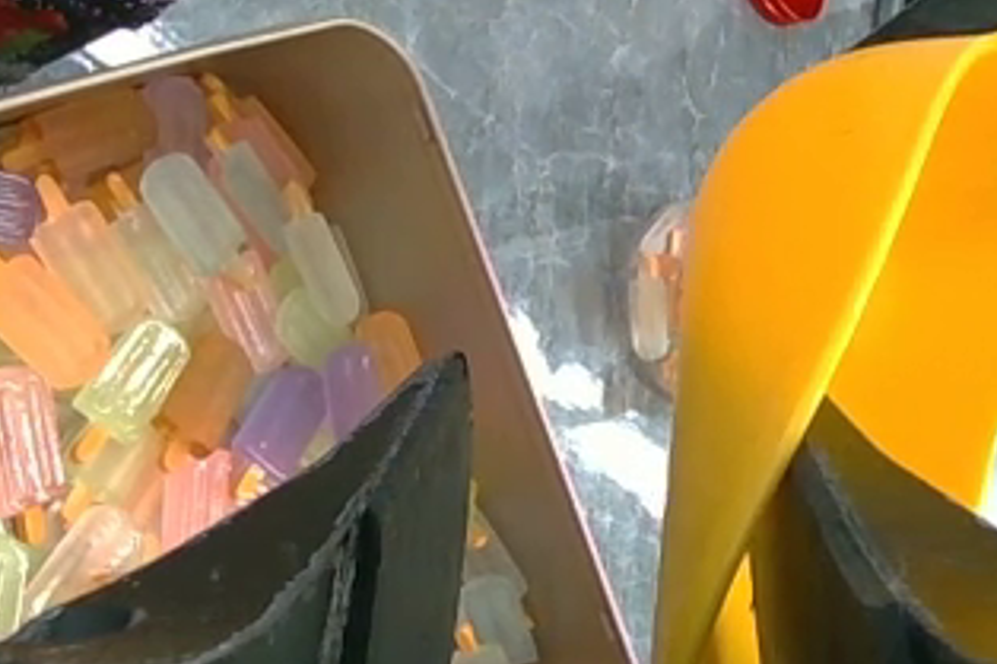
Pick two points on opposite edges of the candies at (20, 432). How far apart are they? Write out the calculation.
Physical size ~ 2.7 cm
Edges: (15, 366), (26, 508)
Size in the image = sqrt((26 - 15)**2 + (508 - 366)**2) = 142 px
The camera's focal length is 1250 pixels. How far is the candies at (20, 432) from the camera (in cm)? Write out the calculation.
Depth = focal length * physical size / size in the image = 1250 * 2.7 / 142 = 23.8 cm
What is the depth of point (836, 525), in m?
0.09
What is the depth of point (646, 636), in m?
0.39
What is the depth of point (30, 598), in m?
0.23
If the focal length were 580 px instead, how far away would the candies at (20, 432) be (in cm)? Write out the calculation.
Depth = focal length * physical size / size in the image = 580 * 2.7 / 142 = 11.0 cm
